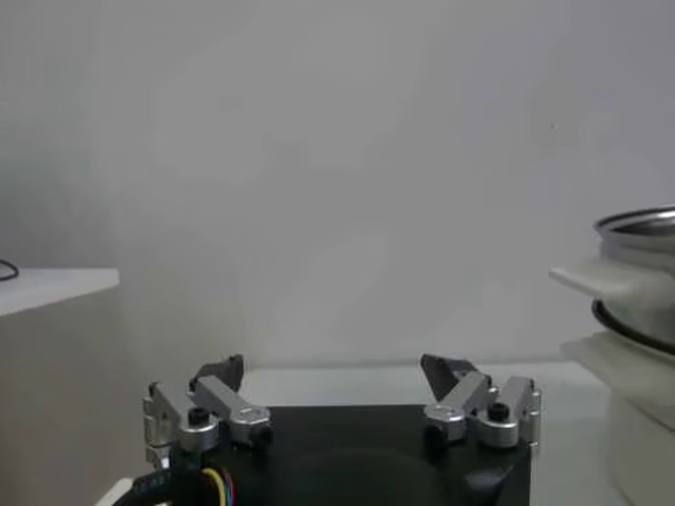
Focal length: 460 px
Which is the far one, the point at x=94, y=424 or the point at x=452, y=337?
=> point at x=94, y=424
Check which of the point at x=635, y=409 and the point at x=90, y=198 is farther from the camera.
=> point at x=90, y=198
Which of these is closer to the viewer: the point at x=36, y=289 or the point at x=366, y=373?
=> point at x=36, y=289
Estimate the camera's range to the point at x=13, y=154. [m] Just the number.
=> 0.789
Estimate the distance that separates the point at x=366, y=373 and the point at x=94, y=424. [m] Just the number.
=> 0.562
how far the point at x=36, y=289 from the point at x=452, y=337
[m] Just the number.
=> 0.549
